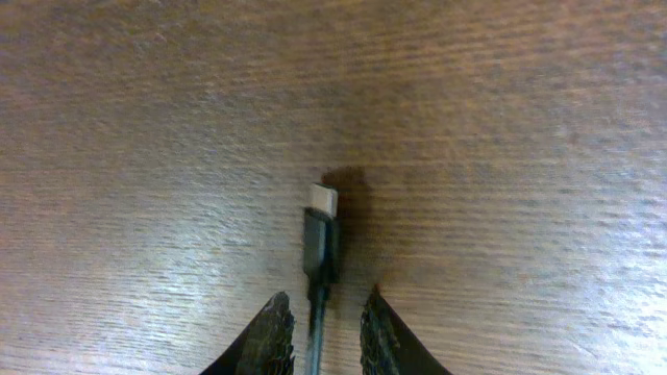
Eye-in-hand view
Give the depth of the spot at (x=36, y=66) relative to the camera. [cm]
Somewhere near 10.7 centimetres.
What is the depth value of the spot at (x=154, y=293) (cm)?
Its depth is about 12.7 centimetres.
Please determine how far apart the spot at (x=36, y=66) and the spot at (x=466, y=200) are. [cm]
13.5 centimetres or so.
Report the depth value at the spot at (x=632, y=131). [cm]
6.7 centimetres or so.
